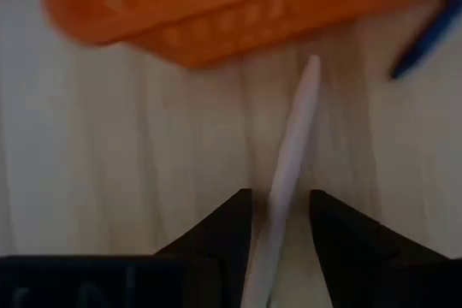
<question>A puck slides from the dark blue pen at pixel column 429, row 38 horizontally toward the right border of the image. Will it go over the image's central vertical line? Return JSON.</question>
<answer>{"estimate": "no"}</answer>
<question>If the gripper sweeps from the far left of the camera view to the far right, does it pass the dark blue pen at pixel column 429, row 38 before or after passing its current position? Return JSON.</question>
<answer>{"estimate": "after"}</answer>
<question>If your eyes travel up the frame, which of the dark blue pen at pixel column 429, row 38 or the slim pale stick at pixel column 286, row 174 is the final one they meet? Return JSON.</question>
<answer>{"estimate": "the dark blue pen"}</answer>
